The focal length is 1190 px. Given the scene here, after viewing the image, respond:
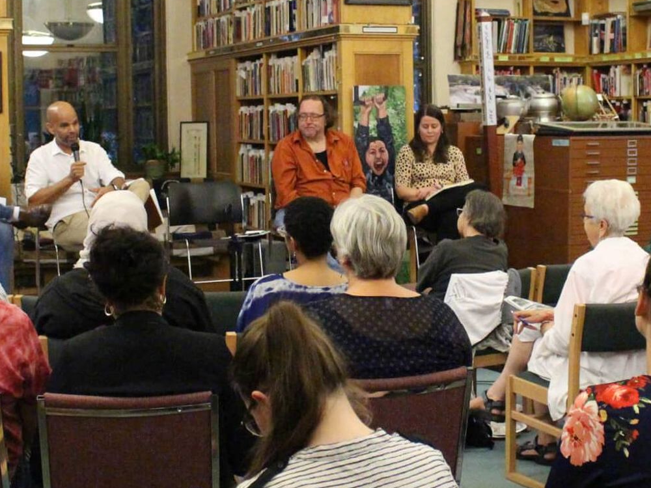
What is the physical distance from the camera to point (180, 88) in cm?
1198

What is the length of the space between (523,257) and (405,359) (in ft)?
18.4

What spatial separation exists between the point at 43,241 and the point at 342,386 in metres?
7.31

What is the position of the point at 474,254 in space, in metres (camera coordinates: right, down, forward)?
(0.63, 0.04, 5.05)

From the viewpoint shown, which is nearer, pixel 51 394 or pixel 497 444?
pixel 51 394

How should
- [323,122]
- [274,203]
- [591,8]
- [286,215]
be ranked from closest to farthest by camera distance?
[286,215] < [323,122] < [274,203] < [591,8]

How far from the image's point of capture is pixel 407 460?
6.75ft

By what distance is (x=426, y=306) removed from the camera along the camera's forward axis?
136 inches

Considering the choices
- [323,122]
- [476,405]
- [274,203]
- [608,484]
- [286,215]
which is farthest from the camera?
[274,203]

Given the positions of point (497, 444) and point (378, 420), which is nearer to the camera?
point (378, 420)

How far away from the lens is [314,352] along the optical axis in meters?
2.09

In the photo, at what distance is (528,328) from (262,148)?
5900 mm

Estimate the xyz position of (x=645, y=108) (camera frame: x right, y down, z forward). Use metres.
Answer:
(3.11, -1.32, 11.40)

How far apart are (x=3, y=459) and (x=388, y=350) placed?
1049 mm

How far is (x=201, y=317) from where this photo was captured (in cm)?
376

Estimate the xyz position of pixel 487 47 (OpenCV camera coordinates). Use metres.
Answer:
(1.19, -1.45, 8.72)

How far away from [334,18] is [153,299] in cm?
576

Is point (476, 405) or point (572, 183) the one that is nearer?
point (476, 405)

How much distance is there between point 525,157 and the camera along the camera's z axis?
28.8 feet

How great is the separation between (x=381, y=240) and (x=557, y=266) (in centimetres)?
217

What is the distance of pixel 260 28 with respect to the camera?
10.2m

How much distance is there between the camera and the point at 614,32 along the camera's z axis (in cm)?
1193

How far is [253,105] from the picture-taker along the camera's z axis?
10580 millimetres
